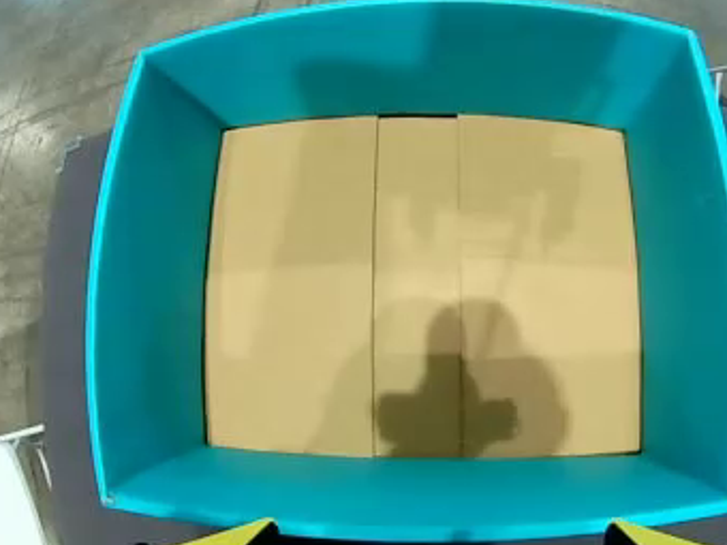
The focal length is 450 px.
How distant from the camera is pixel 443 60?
0.293m

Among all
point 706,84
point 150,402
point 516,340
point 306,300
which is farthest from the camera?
point 306,300

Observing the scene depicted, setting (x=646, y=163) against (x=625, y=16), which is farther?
(x=646, y=163)

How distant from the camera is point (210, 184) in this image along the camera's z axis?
0.383 meters

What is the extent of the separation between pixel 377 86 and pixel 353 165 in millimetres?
69

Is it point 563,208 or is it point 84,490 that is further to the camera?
point 84,490

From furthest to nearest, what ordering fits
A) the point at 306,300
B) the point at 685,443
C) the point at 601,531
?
the point at 306,300 > the point at 685,443 > the point at 601,531

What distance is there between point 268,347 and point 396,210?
0.147m

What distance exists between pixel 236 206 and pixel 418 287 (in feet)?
0.564

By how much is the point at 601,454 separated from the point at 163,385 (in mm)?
335

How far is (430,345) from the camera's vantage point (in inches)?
13.01

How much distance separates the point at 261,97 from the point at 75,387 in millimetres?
330

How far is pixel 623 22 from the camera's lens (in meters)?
0.214

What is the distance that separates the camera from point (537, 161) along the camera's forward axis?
34.3 centimetres

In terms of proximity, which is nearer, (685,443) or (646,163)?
(685,443)

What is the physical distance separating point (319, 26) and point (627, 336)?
0.317 meters

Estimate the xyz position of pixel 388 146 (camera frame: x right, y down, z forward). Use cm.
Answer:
(1.7, -10.5, 36.6)

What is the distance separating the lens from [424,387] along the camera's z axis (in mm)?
325

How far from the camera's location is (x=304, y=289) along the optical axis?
35.5cm

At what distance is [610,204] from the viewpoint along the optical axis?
32.6cm

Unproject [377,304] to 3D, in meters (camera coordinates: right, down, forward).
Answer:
(0.011, 0.024, 0.343)

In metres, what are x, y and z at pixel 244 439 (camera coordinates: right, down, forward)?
(-0.100, 0.130, 0.341)

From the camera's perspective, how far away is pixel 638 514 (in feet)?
0.542
